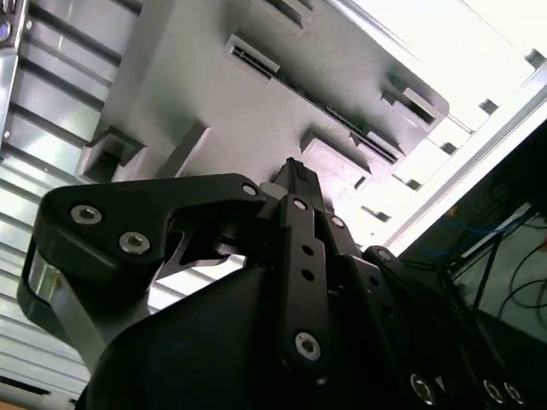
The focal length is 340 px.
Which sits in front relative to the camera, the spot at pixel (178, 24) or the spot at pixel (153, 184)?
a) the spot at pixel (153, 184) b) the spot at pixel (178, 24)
a)
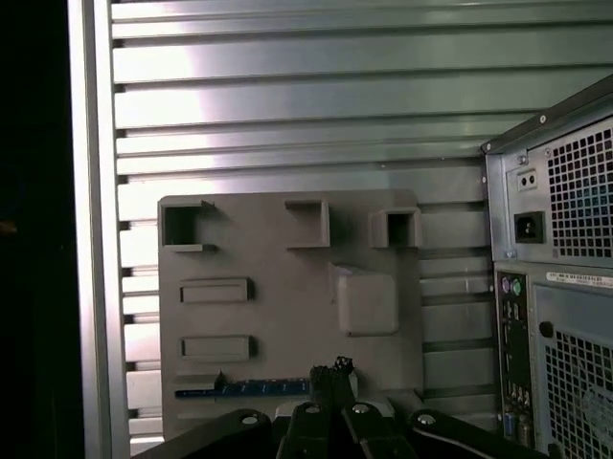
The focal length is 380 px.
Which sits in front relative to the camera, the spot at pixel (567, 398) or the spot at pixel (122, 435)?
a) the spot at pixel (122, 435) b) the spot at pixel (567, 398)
b)
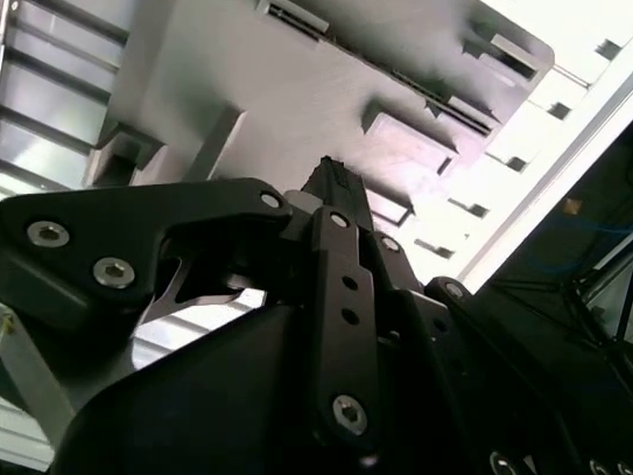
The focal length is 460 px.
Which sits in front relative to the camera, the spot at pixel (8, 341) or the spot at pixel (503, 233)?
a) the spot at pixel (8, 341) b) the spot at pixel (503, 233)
a)
